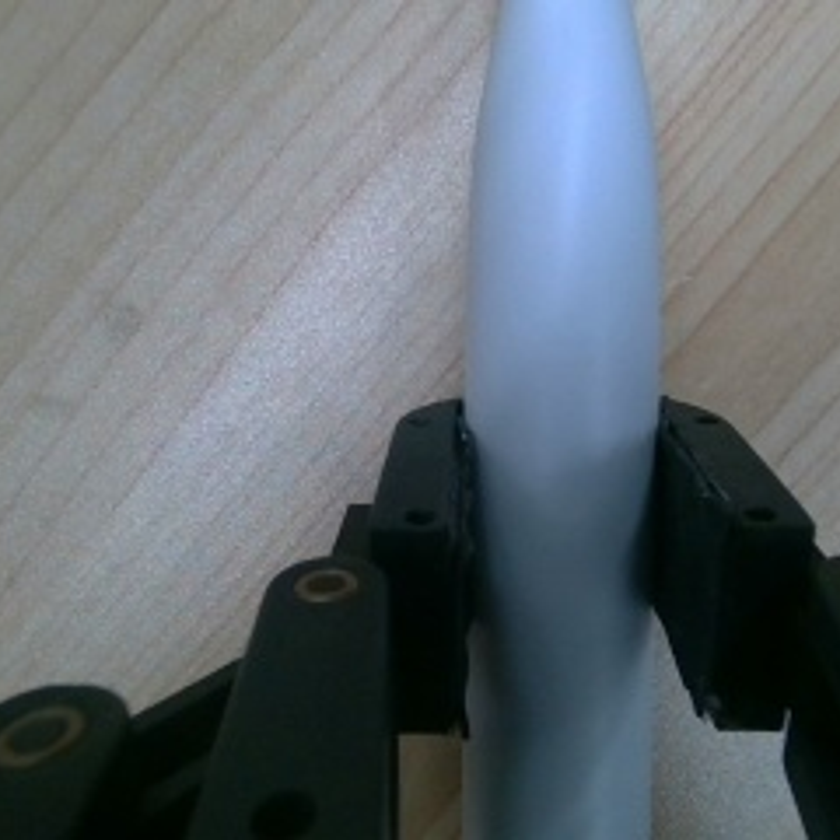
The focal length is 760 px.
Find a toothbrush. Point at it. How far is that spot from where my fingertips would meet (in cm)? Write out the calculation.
Where the fingertips would meet: at (545, 463), depth ≈ 11.2 cm
Toothbrush: at (565, 229), depth ≈ 7.9 cm
Forward = object depth − fingertip depth = 7.9 − 11.2 = -3.3 cm
Right of the fingertips ≈ -0.1 cm
Down from the fingertips ≈ -2.6 cm
Total distance = √(forward² + right² + down²) = √((-3.3)² + (-0.1)² + (-2.6)²) = 4.2 cm
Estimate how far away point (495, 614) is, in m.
0.09
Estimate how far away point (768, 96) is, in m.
0.10
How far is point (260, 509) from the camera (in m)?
0.11
